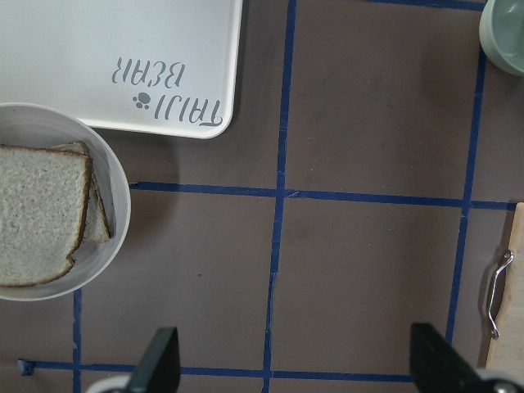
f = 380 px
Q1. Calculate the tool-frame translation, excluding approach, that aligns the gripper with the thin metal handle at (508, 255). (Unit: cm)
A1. right 30.0 and down 5.4

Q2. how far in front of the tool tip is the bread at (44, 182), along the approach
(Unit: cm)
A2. 23.9

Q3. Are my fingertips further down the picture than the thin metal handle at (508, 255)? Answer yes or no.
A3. yes

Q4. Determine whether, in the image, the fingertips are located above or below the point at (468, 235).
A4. below

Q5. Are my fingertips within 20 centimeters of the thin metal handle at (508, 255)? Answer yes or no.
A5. no

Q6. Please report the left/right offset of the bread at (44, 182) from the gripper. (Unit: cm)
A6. left 23.9

